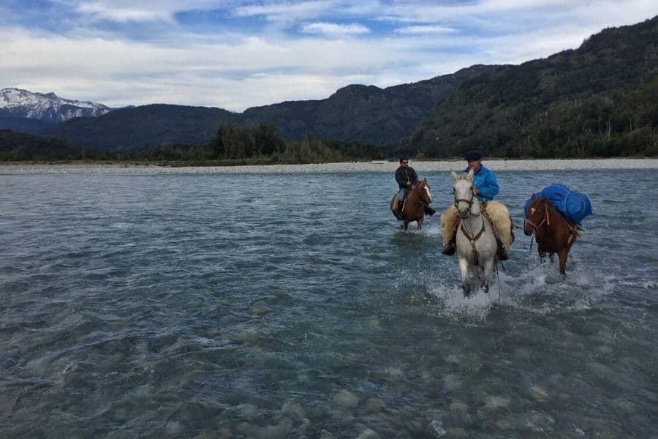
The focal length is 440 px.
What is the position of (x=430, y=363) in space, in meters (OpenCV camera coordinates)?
(1.54, 2.17, 6.60)

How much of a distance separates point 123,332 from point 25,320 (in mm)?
2277

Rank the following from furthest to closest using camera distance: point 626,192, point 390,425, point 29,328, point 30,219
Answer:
point 626,192 > point 30,219 > point 29,328 > point 390,425

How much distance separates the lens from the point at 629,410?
209 inches

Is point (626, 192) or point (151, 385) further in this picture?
point (626, 192)

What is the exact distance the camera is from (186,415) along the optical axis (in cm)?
540

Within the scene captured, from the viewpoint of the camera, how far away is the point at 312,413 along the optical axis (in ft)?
17.9

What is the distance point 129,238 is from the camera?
16.4 m

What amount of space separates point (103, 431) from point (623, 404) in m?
6.30

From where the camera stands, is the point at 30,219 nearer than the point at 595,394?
No

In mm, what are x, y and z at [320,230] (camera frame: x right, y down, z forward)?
(-346, 467, 17984)

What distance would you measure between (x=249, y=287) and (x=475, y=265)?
5195 millimetres

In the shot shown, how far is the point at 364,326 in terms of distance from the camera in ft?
26.3

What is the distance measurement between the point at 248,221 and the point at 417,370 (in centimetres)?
1526

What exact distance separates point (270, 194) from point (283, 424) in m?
28.6

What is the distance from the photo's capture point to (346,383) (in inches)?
241

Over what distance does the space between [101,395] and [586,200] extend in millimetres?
11258

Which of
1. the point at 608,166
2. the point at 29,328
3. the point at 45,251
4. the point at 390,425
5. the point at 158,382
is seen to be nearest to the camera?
the point at 390,425

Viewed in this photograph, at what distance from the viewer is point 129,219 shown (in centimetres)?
2141

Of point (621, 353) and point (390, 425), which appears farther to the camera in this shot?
point (621, 353)

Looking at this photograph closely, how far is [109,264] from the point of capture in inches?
495

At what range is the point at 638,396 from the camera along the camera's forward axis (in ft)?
18.2

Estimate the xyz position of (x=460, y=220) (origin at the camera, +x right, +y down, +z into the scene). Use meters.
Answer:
(2.78, 0.02, 9.23)
